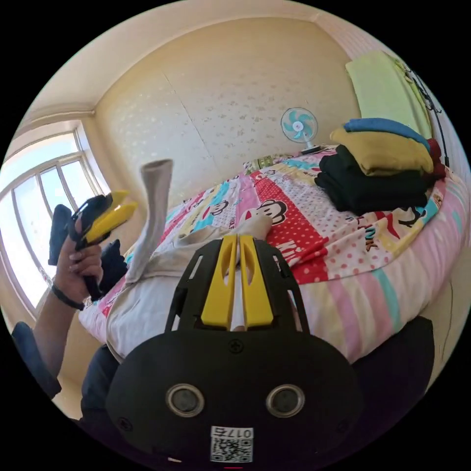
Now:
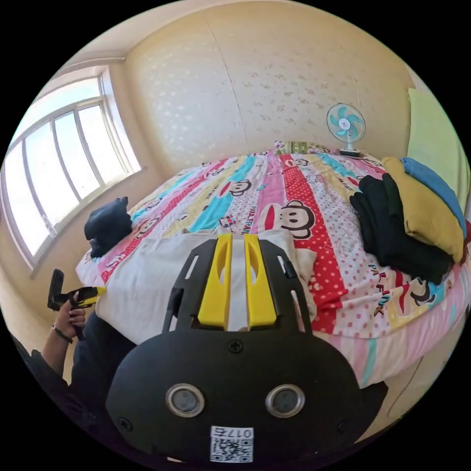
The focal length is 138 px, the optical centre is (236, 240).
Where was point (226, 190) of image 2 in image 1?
[207, 213]
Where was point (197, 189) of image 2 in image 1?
[182, 221]
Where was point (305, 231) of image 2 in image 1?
[280, 217]
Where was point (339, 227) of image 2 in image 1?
[309, 204]
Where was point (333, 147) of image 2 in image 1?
[295, 151]
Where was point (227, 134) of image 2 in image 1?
[200, 169]
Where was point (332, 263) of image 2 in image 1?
[309, 229]
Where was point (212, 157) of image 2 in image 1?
[191, 193]
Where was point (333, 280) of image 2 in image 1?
[313, 240]
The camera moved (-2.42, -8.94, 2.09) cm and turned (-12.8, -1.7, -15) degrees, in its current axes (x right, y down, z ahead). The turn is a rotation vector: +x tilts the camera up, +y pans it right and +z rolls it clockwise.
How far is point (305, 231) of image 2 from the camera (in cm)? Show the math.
In image 1: (280, 217)
Lens distortion: too large to triangulate
Depth by eye ≈ 34.3 cm
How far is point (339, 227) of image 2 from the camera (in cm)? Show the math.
In image 1: (309, 204)
Lens distortion: too large to triangulate
Depth by eye ≈ 32.4 cm
